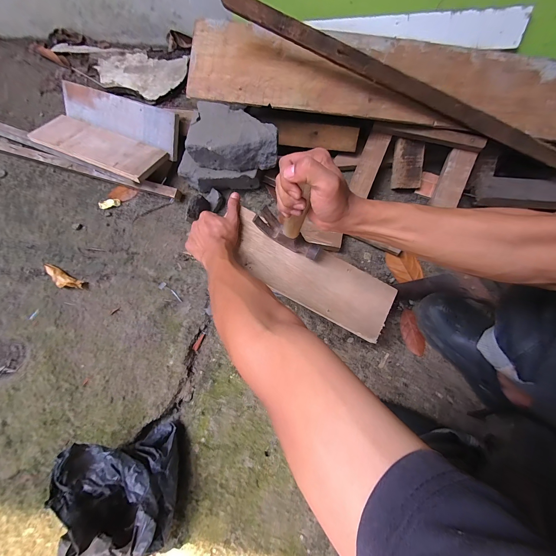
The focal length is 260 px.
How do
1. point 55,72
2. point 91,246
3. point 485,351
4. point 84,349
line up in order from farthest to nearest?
point 55,72 > point 91,246 > point 84,349 > point 485,351

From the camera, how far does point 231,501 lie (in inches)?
20.18

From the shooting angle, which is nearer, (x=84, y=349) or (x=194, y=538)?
(x=194, y=538)

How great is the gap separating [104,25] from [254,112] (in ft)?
2.001

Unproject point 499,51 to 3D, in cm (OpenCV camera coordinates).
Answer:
(48.6, -49.7, 57.9)

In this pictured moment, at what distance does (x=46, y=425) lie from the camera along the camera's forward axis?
564 millimetres

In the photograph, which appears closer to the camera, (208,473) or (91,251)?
(208,473)

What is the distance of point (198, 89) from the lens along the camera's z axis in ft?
1.909

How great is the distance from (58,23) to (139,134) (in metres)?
0.526

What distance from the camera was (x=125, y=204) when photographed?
2.271 ft

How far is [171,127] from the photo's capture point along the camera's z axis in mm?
650

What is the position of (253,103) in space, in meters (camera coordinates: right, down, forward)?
(-0.054, -0.384, 0.581)

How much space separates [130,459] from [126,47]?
1.113 m

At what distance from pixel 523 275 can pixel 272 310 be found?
0.913ft

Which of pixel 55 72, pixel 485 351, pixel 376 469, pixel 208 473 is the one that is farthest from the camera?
pixel 55 72

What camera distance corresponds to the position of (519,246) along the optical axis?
0.912 feet

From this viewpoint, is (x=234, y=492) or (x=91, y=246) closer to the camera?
(x=234, y=492)

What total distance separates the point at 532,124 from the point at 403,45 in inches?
12.78

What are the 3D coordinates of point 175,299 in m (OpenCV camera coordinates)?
(-0.248, 0.053, 0.637)

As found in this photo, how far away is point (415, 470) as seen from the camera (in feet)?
0.426

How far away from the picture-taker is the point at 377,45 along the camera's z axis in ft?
1.872

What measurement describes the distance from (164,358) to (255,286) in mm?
419

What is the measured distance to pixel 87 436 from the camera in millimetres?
560
